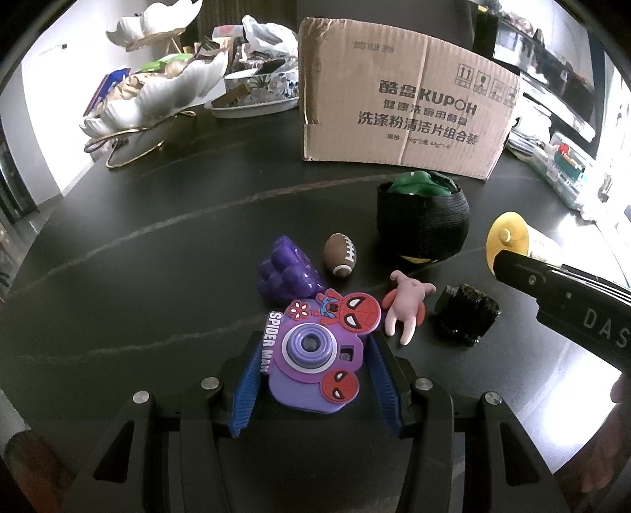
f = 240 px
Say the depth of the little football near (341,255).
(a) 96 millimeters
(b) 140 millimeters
(b) 140 millimeters
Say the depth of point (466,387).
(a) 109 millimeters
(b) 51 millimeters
(a) 109 millimeters
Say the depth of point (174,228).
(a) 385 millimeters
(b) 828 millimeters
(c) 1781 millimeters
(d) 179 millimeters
(d) 179 millimeters
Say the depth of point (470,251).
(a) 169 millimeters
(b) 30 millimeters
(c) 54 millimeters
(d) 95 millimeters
(a) 169 millimeters
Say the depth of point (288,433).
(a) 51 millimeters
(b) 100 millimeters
(b) 100 millimeters
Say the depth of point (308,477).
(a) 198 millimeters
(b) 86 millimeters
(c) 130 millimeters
(b) 86 millimeters
